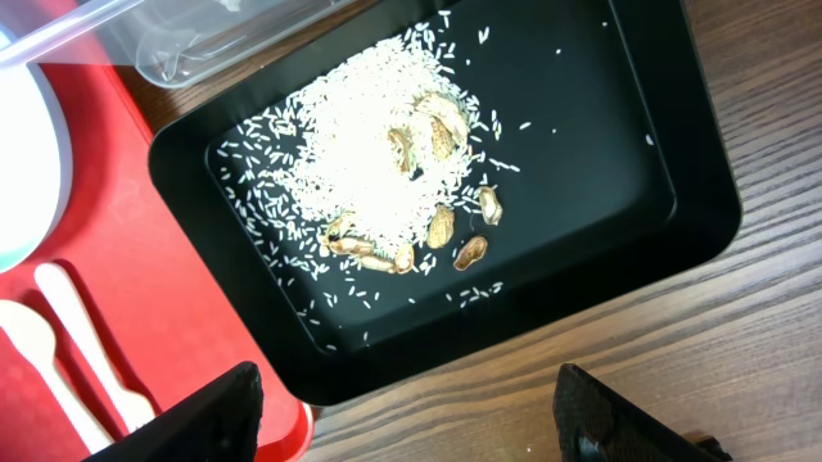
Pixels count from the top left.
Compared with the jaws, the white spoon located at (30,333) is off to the left.
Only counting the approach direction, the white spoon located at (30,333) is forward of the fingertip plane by 16 cm.
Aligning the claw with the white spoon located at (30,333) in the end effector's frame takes 27 cm to the left and 12 cm down.
